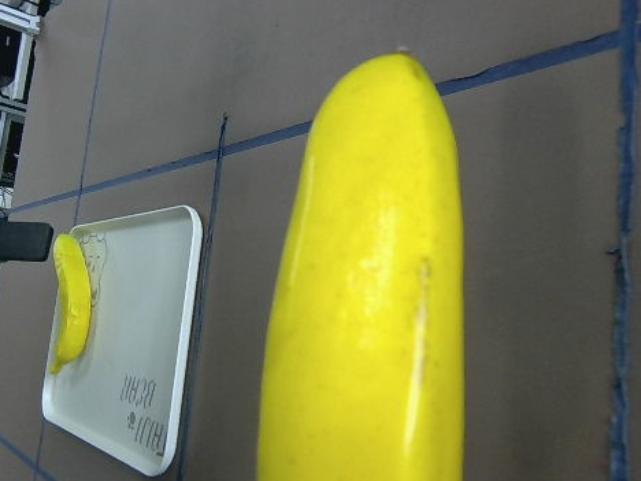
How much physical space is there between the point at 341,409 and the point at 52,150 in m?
1.09

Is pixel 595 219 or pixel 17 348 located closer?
pixel 595 219

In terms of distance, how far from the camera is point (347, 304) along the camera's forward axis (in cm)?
12.9

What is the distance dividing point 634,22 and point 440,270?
264 millimetres

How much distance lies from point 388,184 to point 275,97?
453 mm

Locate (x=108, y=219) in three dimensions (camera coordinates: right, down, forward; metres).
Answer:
(-0.272, -0.026, 0.806)

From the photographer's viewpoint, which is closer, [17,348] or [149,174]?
[149,174]

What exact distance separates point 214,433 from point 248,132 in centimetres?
27.8

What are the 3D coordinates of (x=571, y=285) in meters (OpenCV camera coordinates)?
(0.129, 0.023, 0.330)

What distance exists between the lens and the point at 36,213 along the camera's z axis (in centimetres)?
110.2

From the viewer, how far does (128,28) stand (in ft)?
2.97

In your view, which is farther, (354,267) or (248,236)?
(248,236)

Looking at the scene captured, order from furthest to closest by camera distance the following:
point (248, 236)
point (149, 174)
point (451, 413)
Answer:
point (149, 174), point (248, 236), point (451, 413)

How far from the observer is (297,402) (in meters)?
0.13

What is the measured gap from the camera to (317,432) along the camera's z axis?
0.403 ft

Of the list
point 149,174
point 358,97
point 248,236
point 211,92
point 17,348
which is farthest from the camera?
point 17,348

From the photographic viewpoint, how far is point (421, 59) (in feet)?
1.44

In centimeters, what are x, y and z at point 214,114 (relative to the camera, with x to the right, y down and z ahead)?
(-11.1, -13.2, 65.8)

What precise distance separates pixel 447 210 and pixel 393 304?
0.03 metres

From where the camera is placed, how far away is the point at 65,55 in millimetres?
1135

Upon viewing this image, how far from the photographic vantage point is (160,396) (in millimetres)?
643

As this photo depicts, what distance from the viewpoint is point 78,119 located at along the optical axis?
3.306 ft

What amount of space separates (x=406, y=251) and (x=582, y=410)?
230 mm
